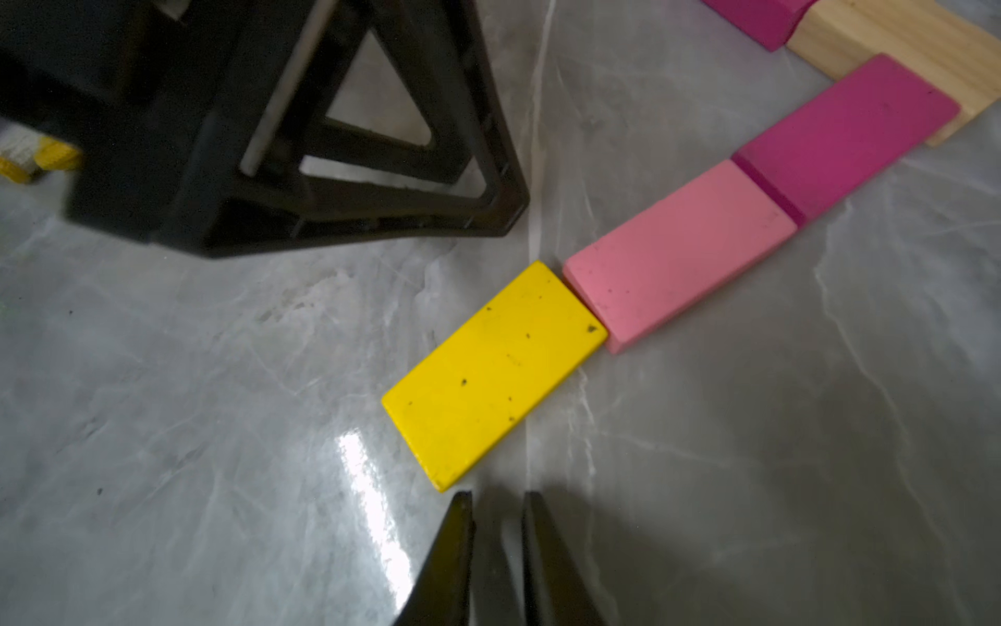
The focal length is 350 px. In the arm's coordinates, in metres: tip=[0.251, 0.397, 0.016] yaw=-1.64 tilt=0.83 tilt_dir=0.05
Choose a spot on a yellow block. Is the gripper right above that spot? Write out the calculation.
Yellow block: pixel (519, 346)
Spot straight below the gripper: (502, 509)
Offset right in the picture ≈ 0.006 m
Offset up in the picture ≈ 0.041 m
Picture right, in the arm's axes = (cos(yaw), sin(yaw)) = (cos(-1.64), sin(-1.64)) = (-0.069, -0.998)
Picture up, in the arm's axes = (-sin(yaw), cos(yaw)) = (0.998, -0.069)
Move = offset right × picture right + offset up × picture up = 0.006 × (-0.069, -0.998) + 0.041 × (0.998, -0.069) = (0.041, -0.009) m
Target = tip + move = (0.251, 0.397) + (0.041, -0.009) = (0.292, 0.388) m
Length of the move = √(0.041² + (-0.009)²) = 0.042 m
Lined up (within 0.02 m)? 0.042 ≥ 0.02, so no
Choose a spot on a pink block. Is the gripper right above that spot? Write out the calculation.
Pink block: pixel (644, 272)
Spot straight below the gripper: (502, 509)
Offset right in the picture ≈ 0.043 m
Offset up in the picture ≈ 0.060 m
Picture right, in the arm's axes = (cos(yaw), sin(yaw)) = (cos(-1.64), sin(-1.64)) = (-0.069, -0.998)
Picture up, in the arm's axes = (-sin(yaw), cos(yaw)) = (0.998, -0.069)
Move = offset right × picture right + offset up × picture up = 0.043 × (-0.069, -0.998) + 0.060 × (0.998, -0.069) = (0.057, -0.047) m
Target = tip + move = (0.251, 0.397) + (0.057, -0.047) = (0.308, 0.350) m
Length of the move = √(0.057² + (-0.047)²) = 0.074 m
Lined up (within 0.02 m)? 0.074 ≥ 0.02, so no
